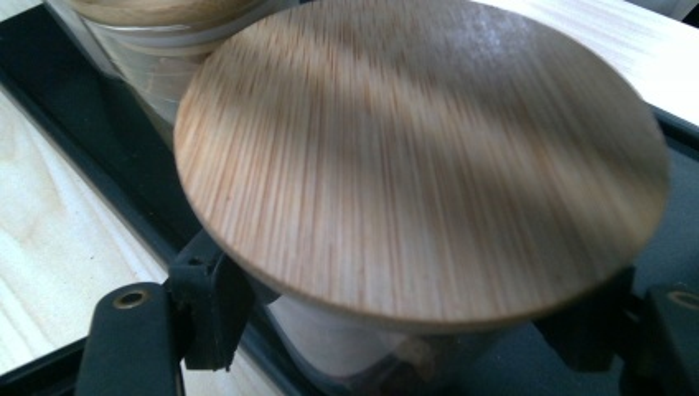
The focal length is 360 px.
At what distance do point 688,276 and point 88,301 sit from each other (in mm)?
239

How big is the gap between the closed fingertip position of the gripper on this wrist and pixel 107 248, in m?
0.121

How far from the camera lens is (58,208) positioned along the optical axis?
0.163m

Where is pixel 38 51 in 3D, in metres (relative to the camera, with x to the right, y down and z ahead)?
(-0.177, -0.083, 0.203)

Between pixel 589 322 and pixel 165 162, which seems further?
pixel 165 162

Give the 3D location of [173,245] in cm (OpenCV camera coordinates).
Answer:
(-6.9, 1.9, 14.0)

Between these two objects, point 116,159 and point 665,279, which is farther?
point 116,159

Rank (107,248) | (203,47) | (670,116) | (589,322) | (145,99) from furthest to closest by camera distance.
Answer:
(670,116) > (107,248) > (145,99) > (203,47) > (589,322)

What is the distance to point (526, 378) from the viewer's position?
12.1cm

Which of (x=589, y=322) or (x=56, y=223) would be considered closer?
(x=589, y=322)

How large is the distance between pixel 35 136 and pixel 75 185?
0.145ft

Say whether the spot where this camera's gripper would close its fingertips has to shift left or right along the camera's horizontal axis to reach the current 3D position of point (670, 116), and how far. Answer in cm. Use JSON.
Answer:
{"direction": "right", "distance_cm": 15.2}

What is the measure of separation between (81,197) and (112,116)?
4.4 cm

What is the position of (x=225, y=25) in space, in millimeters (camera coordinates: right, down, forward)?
(-33, -45, 94)

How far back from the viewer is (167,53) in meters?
0.098

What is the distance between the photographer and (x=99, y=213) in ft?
0.531

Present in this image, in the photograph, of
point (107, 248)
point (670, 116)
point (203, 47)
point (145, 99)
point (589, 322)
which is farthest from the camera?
point (670, 116)

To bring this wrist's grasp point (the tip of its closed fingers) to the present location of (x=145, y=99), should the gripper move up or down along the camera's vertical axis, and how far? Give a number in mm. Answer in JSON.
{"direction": "up", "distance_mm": 40}

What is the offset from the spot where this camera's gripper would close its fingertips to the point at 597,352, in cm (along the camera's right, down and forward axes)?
(3.8, 2.3, -4.5)

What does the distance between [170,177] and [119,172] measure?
2.5cm

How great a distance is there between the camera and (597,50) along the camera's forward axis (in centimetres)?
23.0

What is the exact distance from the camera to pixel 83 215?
0.161m

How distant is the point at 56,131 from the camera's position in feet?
0.552

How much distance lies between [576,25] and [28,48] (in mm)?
344

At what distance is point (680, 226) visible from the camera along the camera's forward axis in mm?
152

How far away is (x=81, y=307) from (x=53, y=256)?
0.096ft

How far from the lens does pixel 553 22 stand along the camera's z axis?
24.6 centimetres
